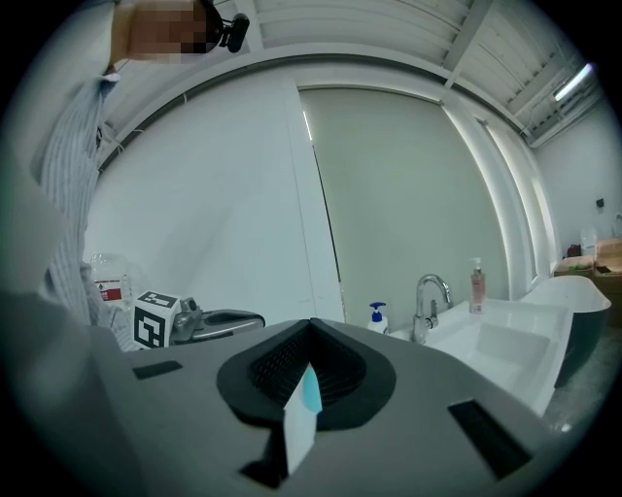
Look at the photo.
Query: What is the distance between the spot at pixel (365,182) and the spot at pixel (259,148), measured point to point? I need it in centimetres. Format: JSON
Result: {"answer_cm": 56.9}
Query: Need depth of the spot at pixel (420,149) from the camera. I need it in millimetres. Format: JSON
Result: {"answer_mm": 780}
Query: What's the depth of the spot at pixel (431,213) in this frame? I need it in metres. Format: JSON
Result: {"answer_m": 0.714}
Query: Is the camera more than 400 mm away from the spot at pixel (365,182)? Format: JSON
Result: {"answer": true}
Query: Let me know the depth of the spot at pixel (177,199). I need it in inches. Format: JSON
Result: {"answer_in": 22.6}
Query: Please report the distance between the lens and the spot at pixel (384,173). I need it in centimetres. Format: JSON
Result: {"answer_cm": 75.0}
